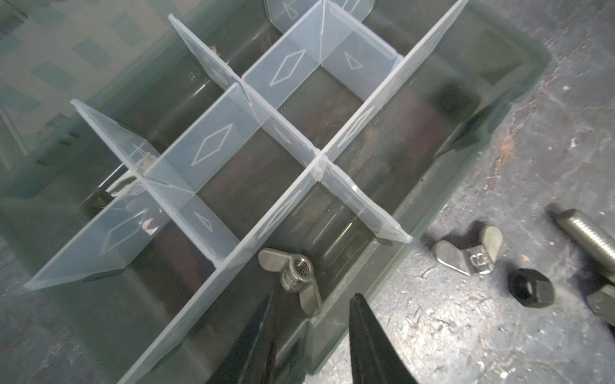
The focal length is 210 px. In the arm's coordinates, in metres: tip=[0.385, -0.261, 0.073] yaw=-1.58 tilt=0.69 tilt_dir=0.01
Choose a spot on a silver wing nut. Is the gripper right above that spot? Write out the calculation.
Silver wing nut: at (292, 279)
Where the gripper would land: (310, 287)
Gap right in the picture ≈ -0.012 m
Gap up in the picture ≈ 0.006 m
Picture right, in the arm's axes = (cos(yaw), sin(yaw)) = (cos(-1.58), sin(-1.58)) = (-0.009, -1.000)
Picture up, in the arm's axes = (-sin(yaw), cos(yaw)) = (1.000, -0.009)
Move = gap right · picture right + gap up · picture up = -0.012 · (-0.009, -1.000) + 0.006 · (1.000, -0.009) = (0.006, 0.012) m
Goal = tip + move = (0.385, -0.261) + (0.006, 0.012) = (0.391, -0.249) m
Length of the move = √(0.006² + 0.012²) = 0.013 m
Lined up (within 0.02 m)? 0.013 < 0.02, so yes
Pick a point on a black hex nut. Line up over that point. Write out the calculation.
Black hex nut: at (532, 292)
Where the gripper would land: (310, 287)
Gap right in the picture ≈ 0.143 m
Gap up in the picture ≈ -0.004 m
Picture right, in the arm's axes = (cos(yaw), sin(yaw)) = (cos(-1.58), sin(-1.58)) = (-0.009, -1.000)
Picture up, in the arm's axes = (-sin(yaw), cos(yaw)) = (1.000, -0.009)
Move = gap right · picture right + gap up · picture up = 0.143 · (-0.009, -1.000) + (-0.004) · (1.000, -0.009) = (-0.005, -0.143) m
Goal = tip + move = (0.385, -0.261) + (-0.005, -0.143) = (0.380, -0.404) m
Length of the move = √((-0.005)² + (-0.143)²) = 0.143 m
Lined up before the move (within 0.02 m)? 0.143 ≥ 0.02, so no
